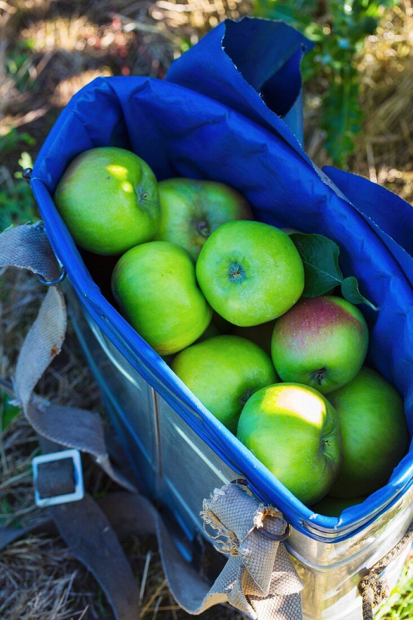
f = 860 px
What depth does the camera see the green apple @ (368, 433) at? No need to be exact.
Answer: 60 cm.
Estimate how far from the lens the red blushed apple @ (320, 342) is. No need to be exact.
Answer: 61 cm.
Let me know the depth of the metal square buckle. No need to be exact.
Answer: 75 cm.
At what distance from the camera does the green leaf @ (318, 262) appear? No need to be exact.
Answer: 64 cm.
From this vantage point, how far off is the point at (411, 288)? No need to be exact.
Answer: 60 cm.
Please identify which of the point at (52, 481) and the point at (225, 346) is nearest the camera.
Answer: The point at (225, 346).
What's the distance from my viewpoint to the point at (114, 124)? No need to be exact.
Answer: 71 cm.
